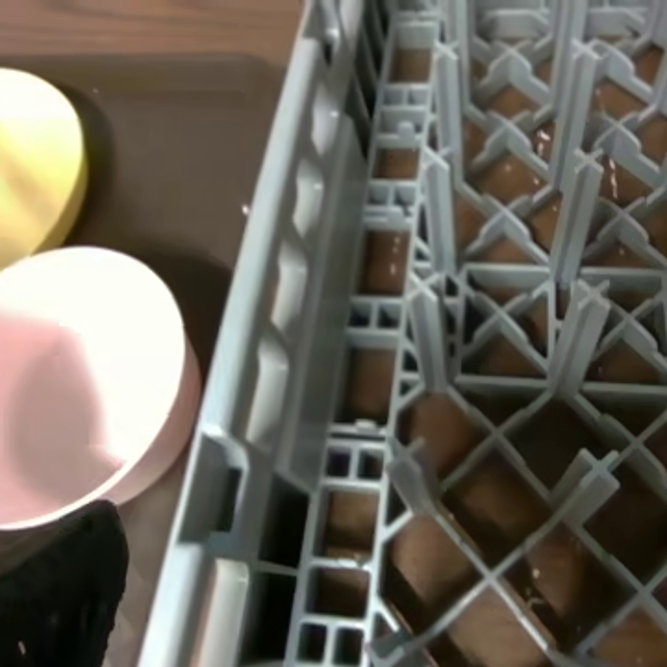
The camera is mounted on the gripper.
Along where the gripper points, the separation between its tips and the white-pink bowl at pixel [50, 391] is 17 cm.
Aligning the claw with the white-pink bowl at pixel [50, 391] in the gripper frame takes 17 cm left and 7 cm down.
